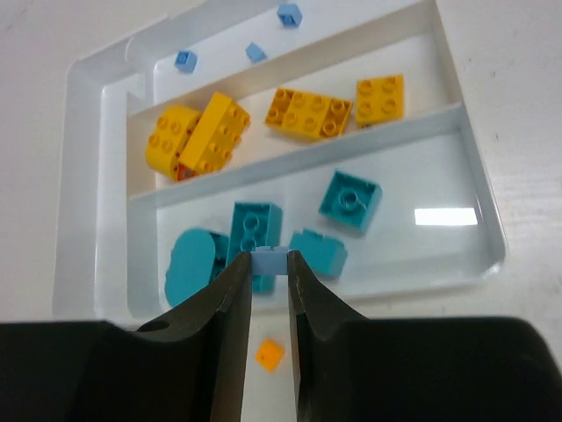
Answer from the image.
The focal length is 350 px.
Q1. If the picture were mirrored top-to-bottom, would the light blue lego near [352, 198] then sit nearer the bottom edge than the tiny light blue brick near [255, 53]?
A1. no

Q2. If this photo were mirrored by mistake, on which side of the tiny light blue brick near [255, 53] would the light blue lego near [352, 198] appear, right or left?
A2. left

